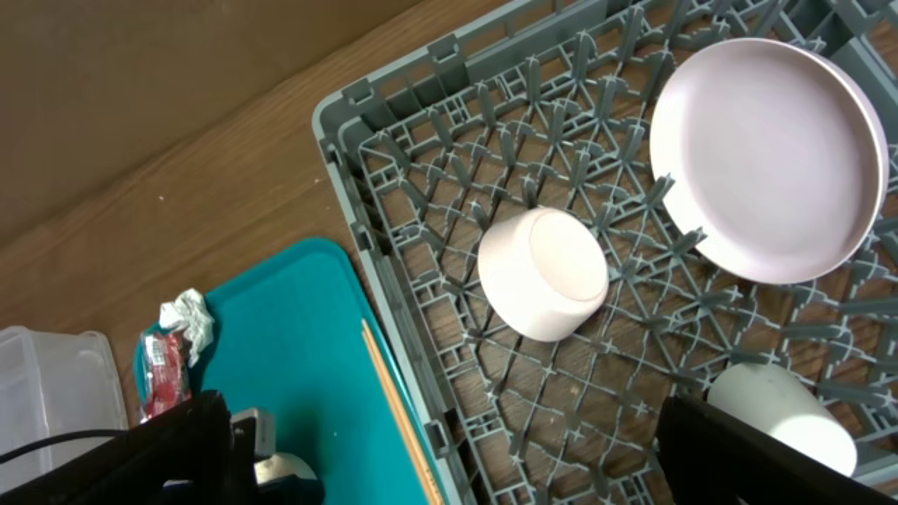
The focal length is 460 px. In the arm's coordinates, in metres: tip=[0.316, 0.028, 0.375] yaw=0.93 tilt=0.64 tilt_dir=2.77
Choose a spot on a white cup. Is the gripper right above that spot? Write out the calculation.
White cup: pixel (540, 258)
Spot straight below the gripper: (520, 352)
Gap right in the image ≈ 0.023 m
Gap up in the image ≈ 0.077 m
Image right, in the arm's axes = (cos(yaw), sin(yaw)) = (cos(0.93), sin(0.93)) = (0.598, 0.802)
Image up, in the arm's axes = (-sin(yaw), cos(yaw)) = (-0.802, 0.598)
Move = gap right × image right + gap up × image up = 0.023 × (0.598, 0.802) + 0.077 × (-0.802, 0.598) = (-0.048, 0.064) m
Goal = tip + move = (0.316, 0.028) + (-0.048, 0.064) = (0.268, 0.092) m
Distance to move = √((-0.048)² + 0.064²) = 0.080 m
Lined up (within 0.02 m)? 0.080 ≥ 0.02, so no
